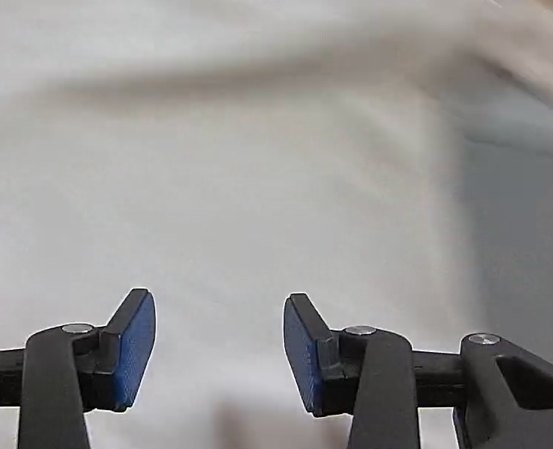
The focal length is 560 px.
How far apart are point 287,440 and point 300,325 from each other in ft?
0.43

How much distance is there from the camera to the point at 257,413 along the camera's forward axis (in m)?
0.23

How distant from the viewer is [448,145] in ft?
1.01

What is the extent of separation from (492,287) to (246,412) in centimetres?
13.1

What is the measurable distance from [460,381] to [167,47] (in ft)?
1.03

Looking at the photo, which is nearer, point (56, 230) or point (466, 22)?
point (56, 230)

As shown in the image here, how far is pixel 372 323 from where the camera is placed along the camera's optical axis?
0.25 metres

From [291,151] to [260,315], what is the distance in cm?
9.7

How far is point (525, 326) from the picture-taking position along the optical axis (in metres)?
0.25

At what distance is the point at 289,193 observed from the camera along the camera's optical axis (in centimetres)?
29.1

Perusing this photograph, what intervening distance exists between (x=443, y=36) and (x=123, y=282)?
0.26 meters

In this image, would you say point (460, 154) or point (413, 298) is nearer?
point (413, 298)

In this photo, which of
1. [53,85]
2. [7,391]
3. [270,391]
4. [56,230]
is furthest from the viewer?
[53,85]

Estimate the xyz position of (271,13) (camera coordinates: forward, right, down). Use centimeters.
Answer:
(37.0, -0.2, -14.6)

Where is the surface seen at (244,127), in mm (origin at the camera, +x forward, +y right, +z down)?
(316, -18, -55)

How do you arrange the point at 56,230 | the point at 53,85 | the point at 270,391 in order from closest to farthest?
the point at 270,391
the point at 56,230
the point at 53,85

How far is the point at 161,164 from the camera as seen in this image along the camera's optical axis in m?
0.30

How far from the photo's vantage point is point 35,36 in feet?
1.20

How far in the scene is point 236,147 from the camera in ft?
1.01

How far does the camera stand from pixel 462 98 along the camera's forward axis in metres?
0.33

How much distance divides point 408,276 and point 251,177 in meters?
0.10

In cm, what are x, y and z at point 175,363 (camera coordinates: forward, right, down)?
(24.5, -4.4, 6.3)

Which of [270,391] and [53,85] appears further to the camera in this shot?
[53,85]
